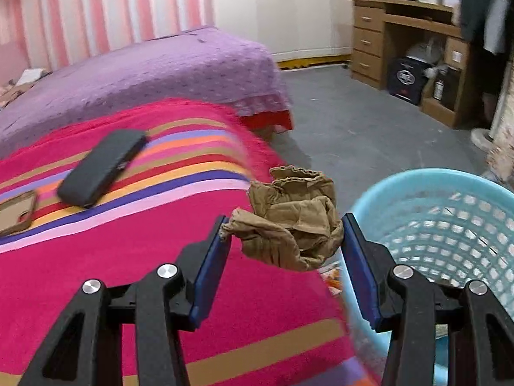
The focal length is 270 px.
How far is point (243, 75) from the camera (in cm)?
100.6
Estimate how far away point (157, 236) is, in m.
0.214
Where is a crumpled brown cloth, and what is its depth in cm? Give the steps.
Position in the image: (293, 222)
Opposite edges: (248, 192), (338, 248)
Apparent size = √((338 − 248)² + (248 − 192)²) = 106 px
Real size ≈ 4.9 cm
Distance from the camera = focal length × real size / apparent size = 270 × 4.9 / 106 = 12.5 cm
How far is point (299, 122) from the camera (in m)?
1.555
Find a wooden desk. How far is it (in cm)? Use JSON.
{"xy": [392, 44], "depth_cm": 180.2}
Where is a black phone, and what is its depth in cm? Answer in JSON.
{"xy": [103, 168], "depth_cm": 28.2}
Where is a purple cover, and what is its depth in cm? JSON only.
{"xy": [133, 79], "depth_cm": 87.6}
